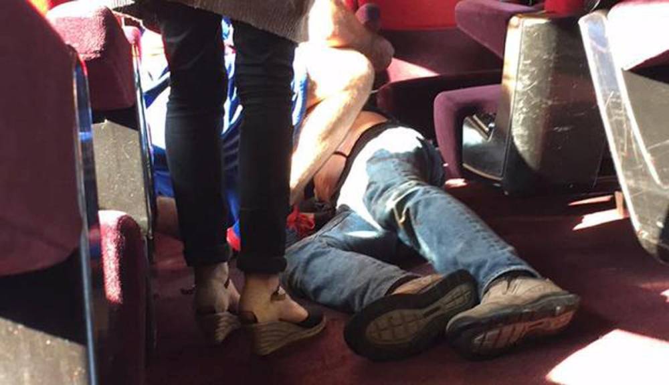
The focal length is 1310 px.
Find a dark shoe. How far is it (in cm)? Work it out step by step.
Pixel: (512, 315)
Endpoints: (447, 338), (576, 295)
Apparent size = sqrt((576 - 447)^2 + (338 - 295)^2) = 136 px
Real size ≈ 27.0 cm
Depth = focal length * real size / apparent size = 1310 * 27.0 / 136 = 260.1 cm
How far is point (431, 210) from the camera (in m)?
2.966
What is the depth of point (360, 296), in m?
2.866
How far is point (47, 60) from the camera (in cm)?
172.5
